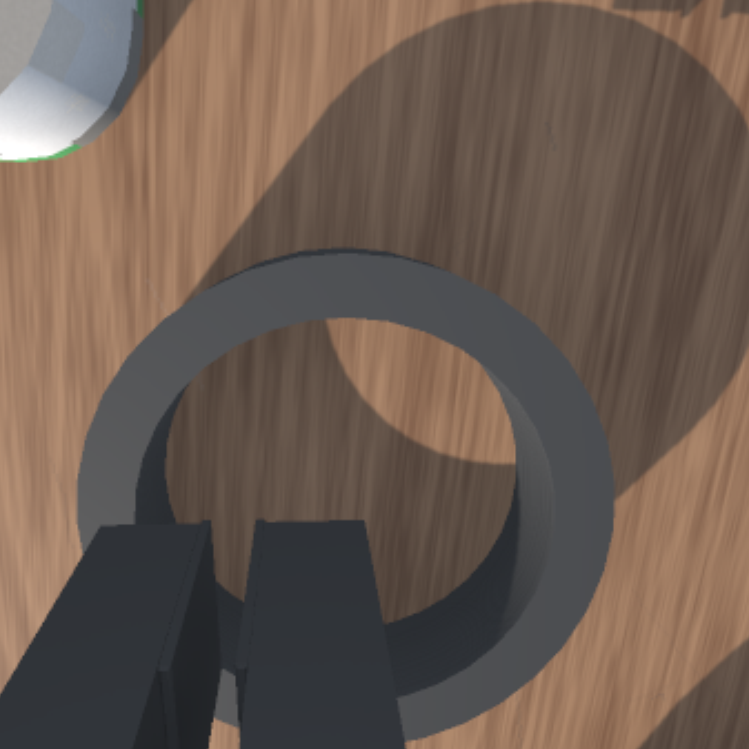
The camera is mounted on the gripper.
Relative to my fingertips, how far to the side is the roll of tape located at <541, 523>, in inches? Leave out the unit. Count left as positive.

-2.1

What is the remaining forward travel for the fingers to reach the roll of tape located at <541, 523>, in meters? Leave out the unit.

0.034

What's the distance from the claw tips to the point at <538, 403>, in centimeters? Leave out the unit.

6.0

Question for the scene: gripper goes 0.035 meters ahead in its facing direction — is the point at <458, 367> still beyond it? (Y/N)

Y

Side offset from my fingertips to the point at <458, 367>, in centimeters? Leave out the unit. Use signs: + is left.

-4.1

